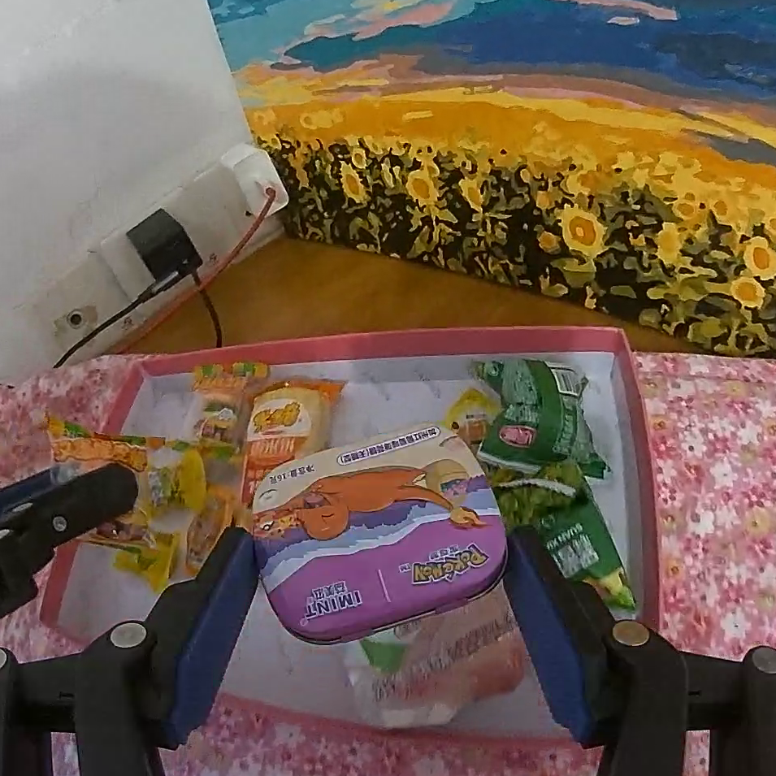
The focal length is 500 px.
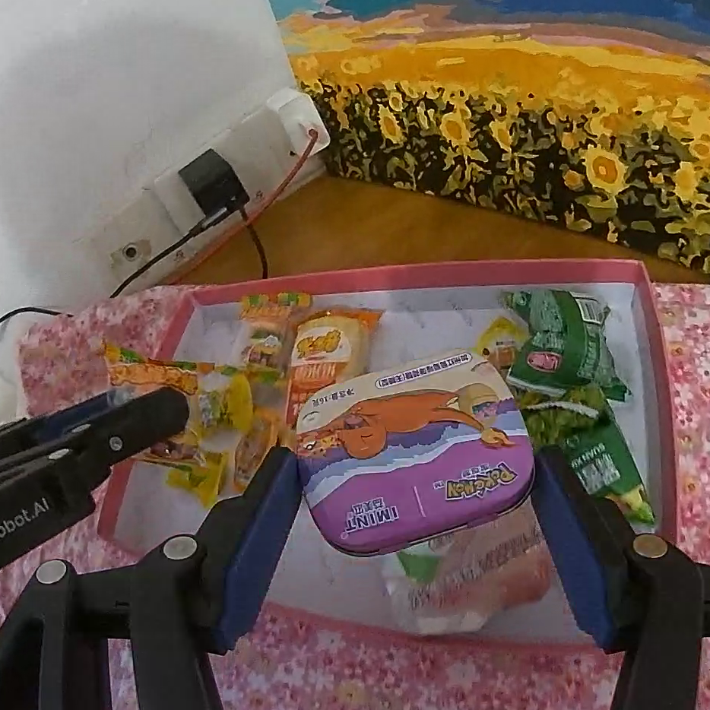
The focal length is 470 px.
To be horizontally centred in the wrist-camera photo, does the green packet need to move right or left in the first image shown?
left
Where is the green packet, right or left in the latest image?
right
